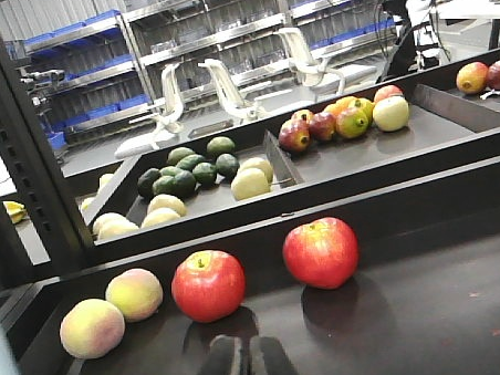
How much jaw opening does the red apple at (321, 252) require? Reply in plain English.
Looks like 94 mm.
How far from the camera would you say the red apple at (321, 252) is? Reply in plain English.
Around 683 mm.
